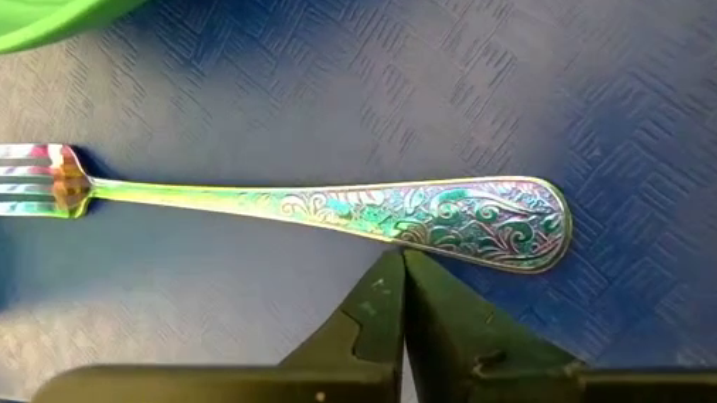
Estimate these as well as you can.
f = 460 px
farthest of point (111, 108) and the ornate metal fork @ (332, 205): point (111, 108)
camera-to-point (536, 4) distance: 3.6 inches
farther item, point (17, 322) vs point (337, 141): point (17, 322)
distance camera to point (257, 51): 4.7 inches
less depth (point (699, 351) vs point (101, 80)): point (699, 351)
